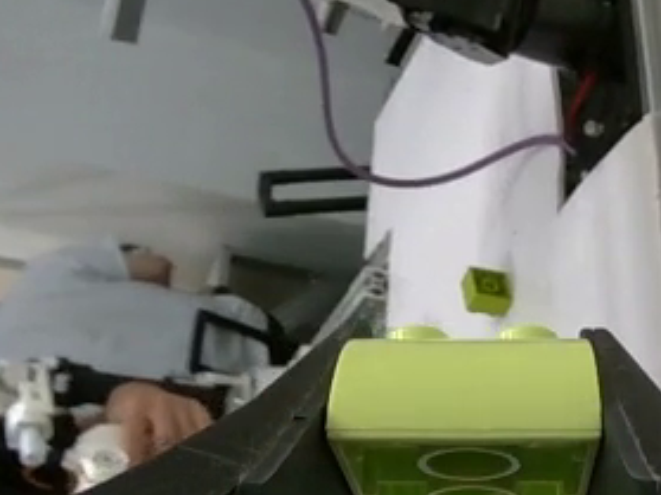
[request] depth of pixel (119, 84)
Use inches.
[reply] About 111.9 inches.
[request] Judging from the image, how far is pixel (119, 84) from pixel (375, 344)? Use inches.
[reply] It's about 111.4 inches.
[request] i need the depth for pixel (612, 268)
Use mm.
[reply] It's about 552 millimeters away.
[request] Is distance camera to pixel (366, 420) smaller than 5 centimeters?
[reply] no
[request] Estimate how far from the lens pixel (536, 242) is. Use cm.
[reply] I'd estimate 67.9 centimeters.
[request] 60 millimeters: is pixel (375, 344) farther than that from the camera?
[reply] yes
